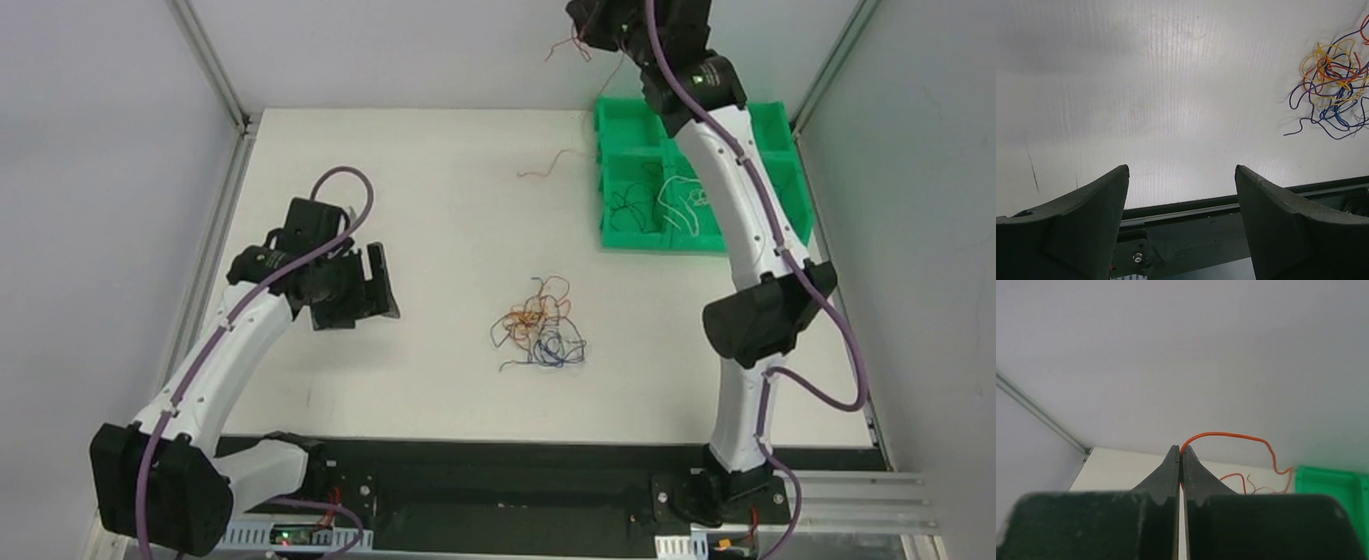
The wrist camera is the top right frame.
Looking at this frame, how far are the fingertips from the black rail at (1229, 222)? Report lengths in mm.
269 millimeters
